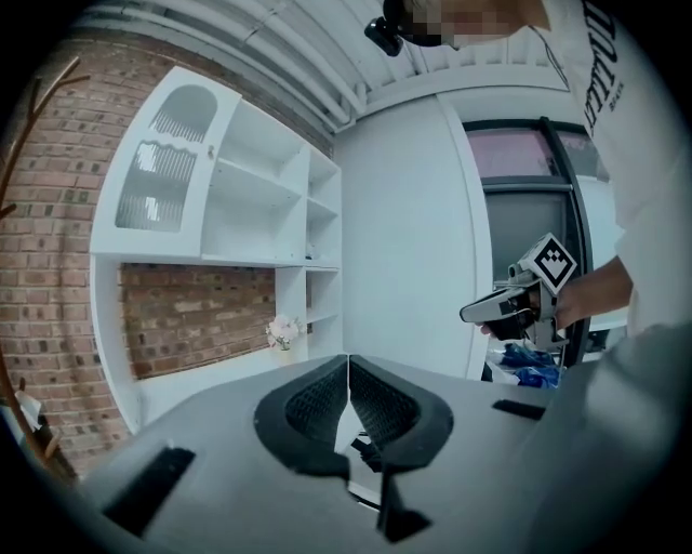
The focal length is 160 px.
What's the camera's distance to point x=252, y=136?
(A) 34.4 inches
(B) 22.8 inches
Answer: B
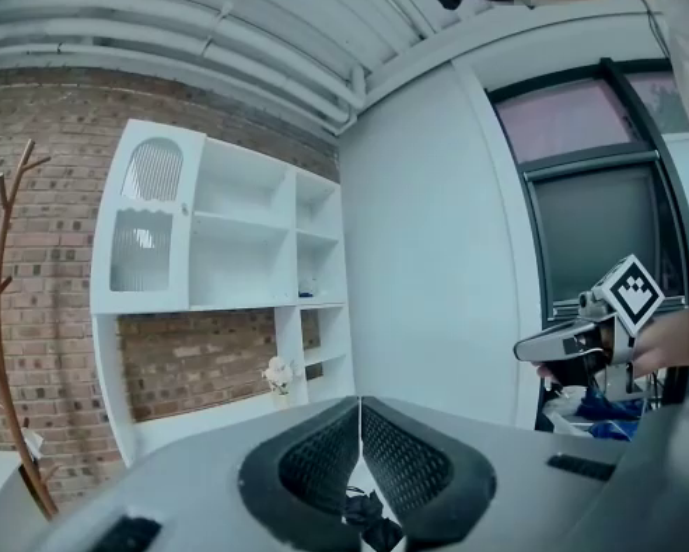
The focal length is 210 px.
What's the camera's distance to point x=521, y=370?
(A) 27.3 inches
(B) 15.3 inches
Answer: A
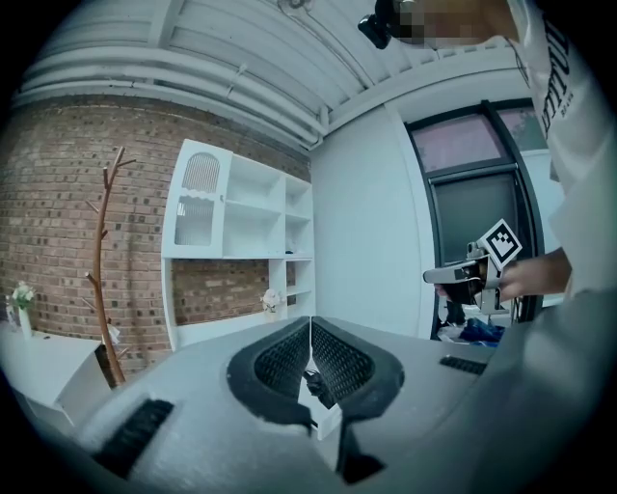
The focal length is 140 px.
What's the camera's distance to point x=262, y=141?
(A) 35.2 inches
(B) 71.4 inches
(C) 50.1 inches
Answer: C
